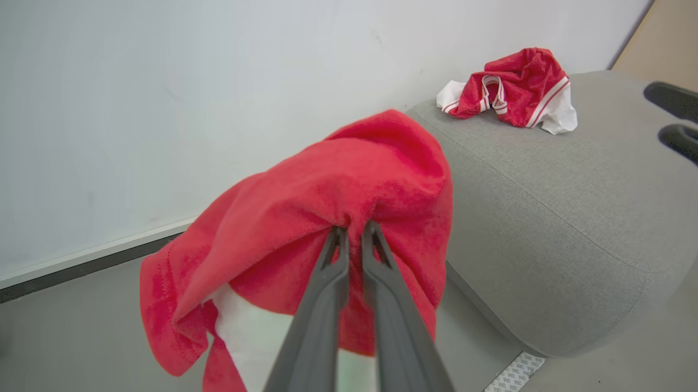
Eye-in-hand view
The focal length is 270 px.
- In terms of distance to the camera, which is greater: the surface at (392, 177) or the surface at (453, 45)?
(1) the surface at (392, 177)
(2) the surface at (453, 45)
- 2
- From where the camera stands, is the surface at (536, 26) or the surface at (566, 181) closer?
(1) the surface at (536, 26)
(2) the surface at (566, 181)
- 2
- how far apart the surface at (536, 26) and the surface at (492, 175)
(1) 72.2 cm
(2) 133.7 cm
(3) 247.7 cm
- 1
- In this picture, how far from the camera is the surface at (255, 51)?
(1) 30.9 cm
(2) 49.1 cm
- 2
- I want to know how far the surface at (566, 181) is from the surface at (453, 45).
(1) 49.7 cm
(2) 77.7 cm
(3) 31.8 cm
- 1
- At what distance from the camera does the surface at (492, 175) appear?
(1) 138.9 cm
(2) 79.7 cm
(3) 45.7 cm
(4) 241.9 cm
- 3
